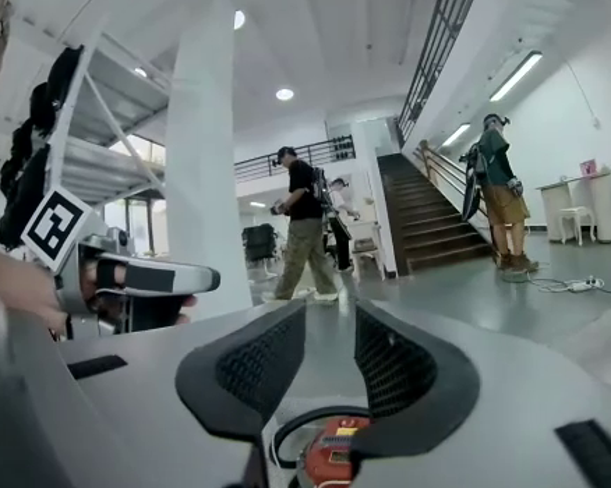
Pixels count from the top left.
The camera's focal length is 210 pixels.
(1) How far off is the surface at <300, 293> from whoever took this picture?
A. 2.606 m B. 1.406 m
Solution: A. 2.606 m
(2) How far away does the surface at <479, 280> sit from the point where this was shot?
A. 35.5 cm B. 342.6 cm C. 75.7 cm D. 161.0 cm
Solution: D. 161.0 cm
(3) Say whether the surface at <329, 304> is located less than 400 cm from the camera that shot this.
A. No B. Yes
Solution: B. Yes
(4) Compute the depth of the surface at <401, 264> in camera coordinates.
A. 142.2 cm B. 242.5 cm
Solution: B. 242.5 cm
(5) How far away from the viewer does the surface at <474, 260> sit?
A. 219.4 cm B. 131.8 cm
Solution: A. 219.4 cm
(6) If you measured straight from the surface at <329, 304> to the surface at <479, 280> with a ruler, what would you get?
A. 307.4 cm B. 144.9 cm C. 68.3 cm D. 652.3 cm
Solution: B. 144.9 cm
